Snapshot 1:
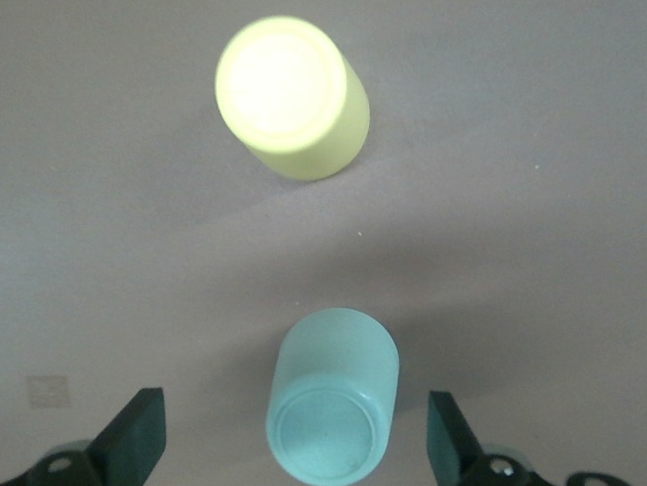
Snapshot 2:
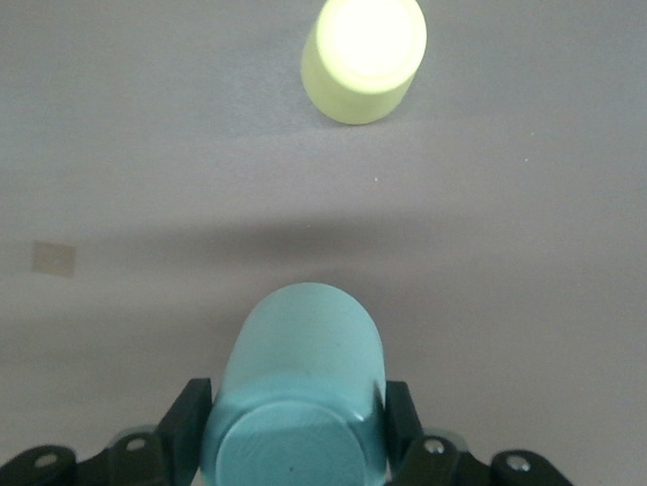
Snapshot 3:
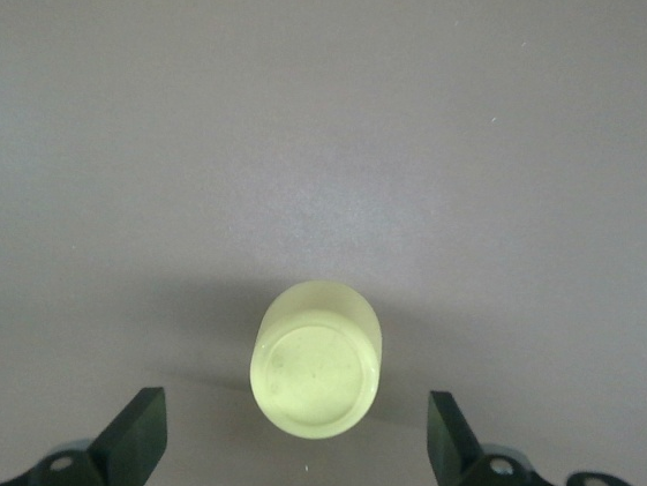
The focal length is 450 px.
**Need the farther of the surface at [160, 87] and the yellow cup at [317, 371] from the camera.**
That's the surface at [160, 87].

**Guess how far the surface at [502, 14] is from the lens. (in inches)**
About 11.1 inches from the camera.

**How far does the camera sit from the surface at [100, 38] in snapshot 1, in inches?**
The depth is 10.8 inches.

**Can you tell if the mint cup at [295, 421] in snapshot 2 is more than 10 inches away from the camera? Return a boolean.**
false

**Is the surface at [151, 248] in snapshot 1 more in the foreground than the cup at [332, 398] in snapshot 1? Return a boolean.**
false

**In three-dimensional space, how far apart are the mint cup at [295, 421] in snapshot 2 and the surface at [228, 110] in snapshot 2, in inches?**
approx 9.1 inches

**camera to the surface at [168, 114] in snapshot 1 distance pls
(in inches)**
About 10.8 inches from the camera.

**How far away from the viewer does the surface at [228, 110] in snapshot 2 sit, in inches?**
The depth is 12.0 inches.

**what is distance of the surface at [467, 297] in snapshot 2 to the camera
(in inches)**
13.2 inches or so.

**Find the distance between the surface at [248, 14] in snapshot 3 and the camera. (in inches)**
Around 11.2 inches.

